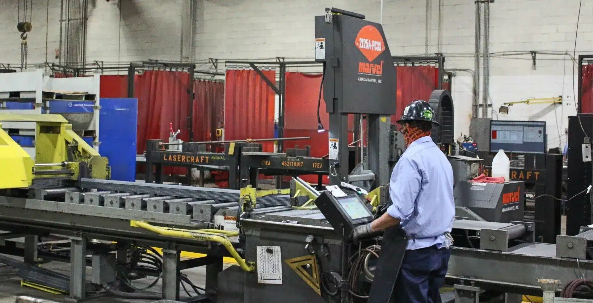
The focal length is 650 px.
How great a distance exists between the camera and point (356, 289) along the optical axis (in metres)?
3.65

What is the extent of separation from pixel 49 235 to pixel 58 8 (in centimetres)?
1166

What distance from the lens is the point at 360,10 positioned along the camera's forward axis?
41.5 ft

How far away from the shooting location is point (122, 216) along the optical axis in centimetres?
455

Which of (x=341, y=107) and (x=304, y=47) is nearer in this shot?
(x=341, y=107)

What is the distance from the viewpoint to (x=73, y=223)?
16.1 feet

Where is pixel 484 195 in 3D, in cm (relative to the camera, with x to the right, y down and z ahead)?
(134, 31, 460)

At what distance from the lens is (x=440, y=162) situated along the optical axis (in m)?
3.27

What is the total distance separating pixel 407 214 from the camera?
3.12m

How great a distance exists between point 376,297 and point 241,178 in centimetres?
590

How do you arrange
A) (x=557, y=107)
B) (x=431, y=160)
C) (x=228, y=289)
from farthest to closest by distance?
(x=557, y=107), (x=228, y=289), (x=431, y=160)

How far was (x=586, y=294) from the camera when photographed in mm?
3279

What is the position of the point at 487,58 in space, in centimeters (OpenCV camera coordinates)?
(341, -165, 1155)

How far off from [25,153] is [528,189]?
559cm

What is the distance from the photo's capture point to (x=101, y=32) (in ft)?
51.3

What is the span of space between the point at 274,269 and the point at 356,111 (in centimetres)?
153

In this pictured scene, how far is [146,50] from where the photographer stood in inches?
594

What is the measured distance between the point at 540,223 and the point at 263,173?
4.26 meters

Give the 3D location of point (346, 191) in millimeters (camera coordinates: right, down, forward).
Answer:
(302, 242, 3945)

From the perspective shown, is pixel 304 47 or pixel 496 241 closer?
pixel 496 241

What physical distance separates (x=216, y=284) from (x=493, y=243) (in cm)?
237

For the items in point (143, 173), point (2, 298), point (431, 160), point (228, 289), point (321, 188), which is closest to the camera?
point (431, 160)

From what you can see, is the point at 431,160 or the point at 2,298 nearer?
the point at 431,160
